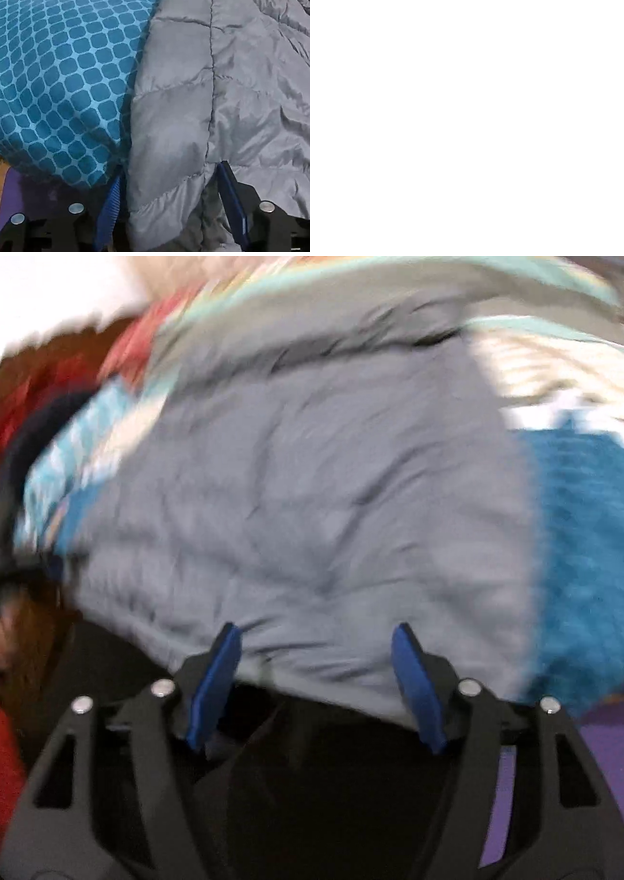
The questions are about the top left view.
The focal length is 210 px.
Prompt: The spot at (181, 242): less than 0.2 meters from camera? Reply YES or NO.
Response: YES

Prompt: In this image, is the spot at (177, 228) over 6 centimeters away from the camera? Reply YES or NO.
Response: YES

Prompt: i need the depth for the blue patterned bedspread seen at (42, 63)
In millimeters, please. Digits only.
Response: 108

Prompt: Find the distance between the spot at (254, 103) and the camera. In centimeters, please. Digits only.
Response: 12.6

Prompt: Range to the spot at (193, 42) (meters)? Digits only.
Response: 0.125

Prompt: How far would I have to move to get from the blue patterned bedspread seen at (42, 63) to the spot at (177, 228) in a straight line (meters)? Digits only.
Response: 0.120

